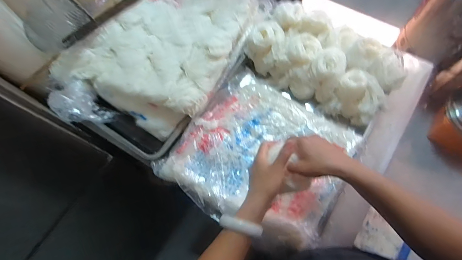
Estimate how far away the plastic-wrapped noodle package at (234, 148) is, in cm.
64.1
